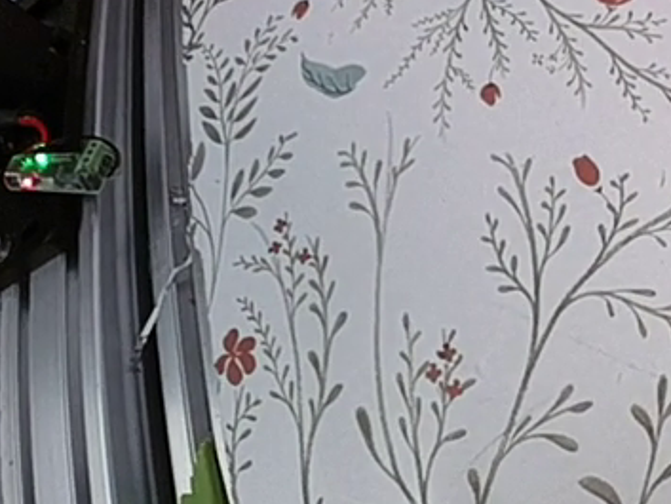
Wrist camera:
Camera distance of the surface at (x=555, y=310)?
14 cm

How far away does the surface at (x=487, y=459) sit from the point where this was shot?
14 cm

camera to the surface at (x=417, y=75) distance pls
19 cm

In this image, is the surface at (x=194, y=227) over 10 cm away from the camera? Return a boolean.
true

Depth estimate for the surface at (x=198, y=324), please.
20 cm

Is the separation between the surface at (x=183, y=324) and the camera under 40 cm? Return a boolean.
true

